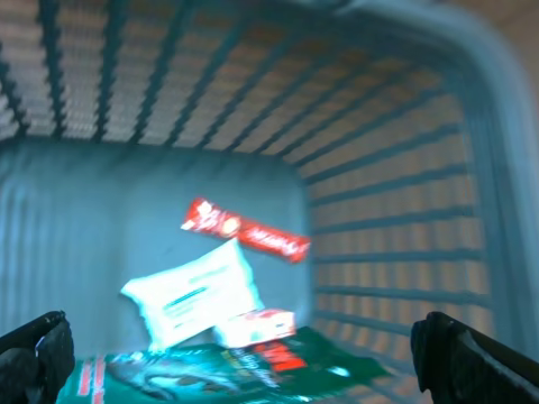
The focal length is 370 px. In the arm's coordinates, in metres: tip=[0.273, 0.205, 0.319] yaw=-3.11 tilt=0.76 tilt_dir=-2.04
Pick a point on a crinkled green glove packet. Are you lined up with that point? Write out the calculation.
Crinkled green glove packet: at (293, 369)
Spot straight below the gripper: (119, 287)
Error right in the picture ≈ 0.136 m
Error up in the picture ≈ -0.066 m
Picture right, in the arm's axes = (cos(yaw), sin(yaw)) = (cos(-3.11), sin(-3.11)) = (-1.000, -0.032)
Picture up, in the arm's axes = (-sin(yaw), cos(yaw)) = (0.032, -1.000)
Move = error right × picture right + error up × picture up = 0.136 × (-1.000, -0.032) + (-0.066) × (0.032, -1.000) = (-0.138, 0.062) m
Target = tip + move = (0.273, 0.205) + (-0.138, 0.062) = (0.135, 0.267) m
Length of the move = √((-0.138)² + 0.062²) = 0.151 m
Lined up (within 0.02 m)? 0.151 ≥ 0.02, so no
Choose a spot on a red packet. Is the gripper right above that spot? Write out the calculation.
Red packet: at (210, 220)
Spot straight below the gripper: (119, 287)
Error right in the picture ≈ 0.091 m
Error up in the picture ≈ 0.073 m
Picture right, in the arm's axes = (cos(yaw), sin(yaw)) = (cos(-3.11), sin(-3.11)) = (-1.000, -0.032)
Picture up, in the arm's axes = (-sin(yaw), cos(yaw)) = (0.032, -1.000)
Move = error right × picture right + error up × picture up = 0.091 × (-1.000, -0.032) + 0.073 × (0.032, -1.000) = (-0.089, -0.076) m
Target = tip + move = (0.273, 0.205) + (-0.089, -0.076) = (0.184, 0.129) m
Length of the move = √((-0.089)² + (-0.076)²) = 0.117 m
Lined up (within 0.02 m)? 0.117 ≥ 0.02, so no
